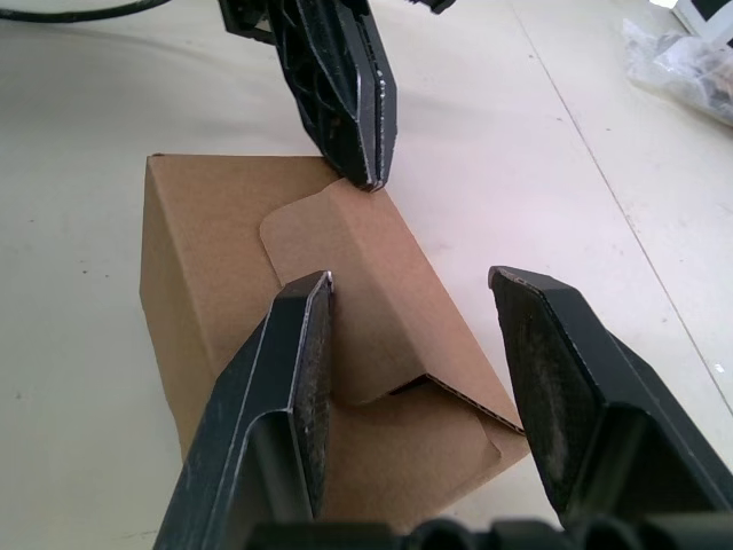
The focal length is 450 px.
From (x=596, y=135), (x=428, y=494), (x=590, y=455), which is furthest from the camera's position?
(x=596, y=135)

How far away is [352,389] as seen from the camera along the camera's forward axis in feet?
0.320

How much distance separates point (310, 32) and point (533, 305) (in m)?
0.095

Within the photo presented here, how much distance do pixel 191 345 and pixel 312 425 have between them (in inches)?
1.72

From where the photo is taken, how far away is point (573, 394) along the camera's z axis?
65 millimetres

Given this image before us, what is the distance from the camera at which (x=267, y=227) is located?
117 mm

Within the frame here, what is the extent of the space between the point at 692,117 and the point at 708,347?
288 millimetres

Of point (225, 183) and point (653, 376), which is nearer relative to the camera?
point (653, 376)

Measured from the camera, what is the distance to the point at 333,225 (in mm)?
113

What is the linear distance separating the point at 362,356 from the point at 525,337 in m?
0.035

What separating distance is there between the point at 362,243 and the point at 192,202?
0.045 metres

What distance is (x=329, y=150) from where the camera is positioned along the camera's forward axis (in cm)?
12.9

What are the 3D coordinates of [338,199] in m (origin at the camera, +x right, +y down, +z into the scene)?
(-0.007, -0.019, 0.117)

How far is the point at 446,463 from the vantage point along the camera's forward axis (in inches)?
3.69

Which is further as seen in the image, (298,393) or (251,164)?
(251,164)

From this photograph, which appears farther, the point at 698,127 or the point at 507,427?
the point at 698,127

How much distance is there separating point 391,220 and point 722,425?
0.738 feet

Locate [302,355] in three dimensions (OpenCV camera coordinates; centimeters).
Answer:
(-1.0, 1.2, 6.9)

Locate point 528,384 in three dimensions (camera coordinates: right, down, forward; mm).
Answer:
(30, 20, 82)

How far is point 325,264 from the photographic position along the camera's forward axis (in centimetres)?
10.9

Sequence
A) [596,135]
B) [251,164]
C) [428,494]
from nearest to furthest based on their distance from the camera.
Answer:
1. [428,494]
2. [251,164]
3. [596,135]

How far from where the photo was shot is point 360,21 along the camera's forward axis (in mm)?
133

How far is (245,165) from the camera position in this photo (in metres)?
0.129
